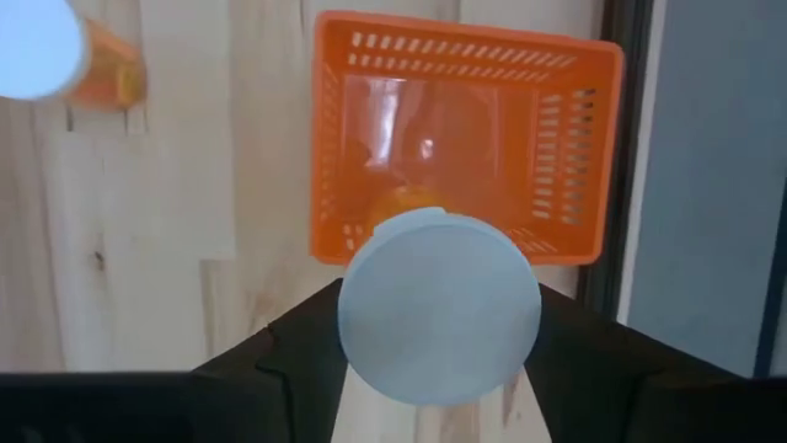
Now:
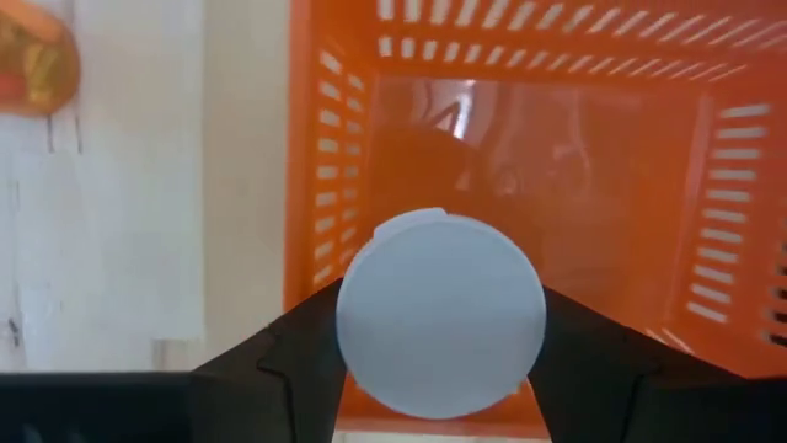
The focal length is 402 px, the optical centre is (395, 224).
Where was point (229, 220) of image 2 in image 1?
[250, 175]
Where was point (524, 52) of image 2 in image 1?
[431, 64]
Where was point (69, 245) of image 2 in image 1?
[138, 198]
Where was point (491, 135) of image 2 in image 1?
[413, 116]
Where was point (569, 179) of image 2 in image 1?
[462, 140]
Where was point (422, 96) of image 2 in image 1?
[370, 93]
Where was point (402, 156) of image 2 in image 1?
[360, 130]
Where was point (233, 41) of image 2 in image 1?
[249, 59]
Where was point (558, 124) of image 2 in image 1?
[453, 108]
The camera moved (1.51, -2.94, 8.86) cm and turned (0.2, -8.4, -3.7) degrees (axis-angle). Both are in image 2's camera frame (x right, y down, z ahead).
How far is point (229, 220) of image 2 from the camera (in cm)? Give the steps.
Same point in image 1: (250, 175)
Lens distortion: small
With the camera's turn undone = (250, 175) rotated by (-0.2, 8.4, 3.7) degrees = (317, 171)
Disparity in x = 317 - 229 = 88 px
Pixels from centre = 317 - 395 = -78 px
Depth = (focal length * move right - pixels from centre * move ahead) / disparity = (402 * 1.51 - (-78) * 8.86) / 88 = (607.02 - (-691.08)) / 88 = 1298.1 / 88 = 14.8 cm
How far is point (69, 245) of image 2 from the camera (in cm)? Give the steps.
Same point in image 1: (138, 198)
Lens distortion: small
With the camera's turn undone = (138, 198) rotated by (-0.2, 8.4, 3.7) degrees = (216, 188)
Disparity in x = 216 - 69 = 147 px
Pixels from centre = 216 - 395 = -179 px
Depth = (focal length * move right - pixels from centre * move ahead) / disparity = (402 * 1.51 - (-179) * 8.86) / 147 = (607.02 - (-1585.94)) / 147 = 2192.96 / 147 = 14.9 cm
